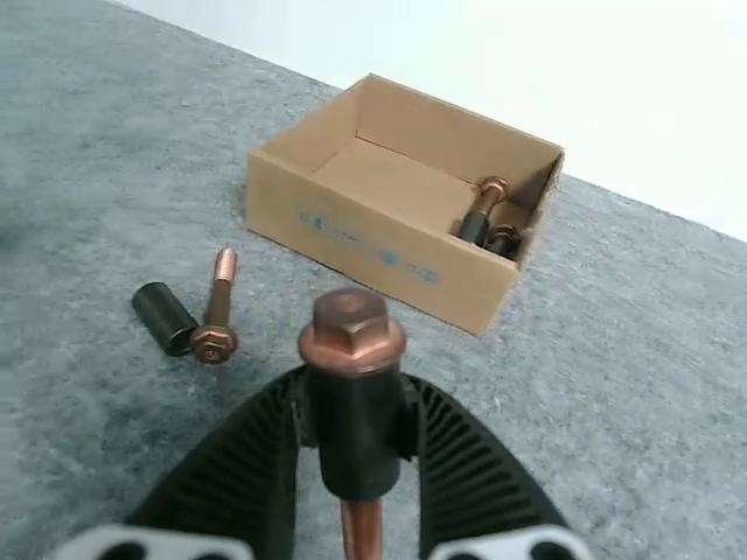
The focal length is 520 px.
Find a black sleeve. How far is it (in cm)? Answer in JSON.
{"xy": [163, 317], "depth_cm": 23.3}
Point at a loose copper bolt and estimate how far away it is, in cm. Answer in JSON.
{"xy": [217, 306], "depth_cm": 24.9}
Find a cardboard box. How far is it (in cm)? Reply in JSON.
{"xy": [374, 251], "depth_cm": 27.2}
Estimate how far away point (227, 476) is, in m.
0.087
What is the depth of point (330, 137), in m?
0.365
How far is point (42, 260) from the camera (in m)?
0.260
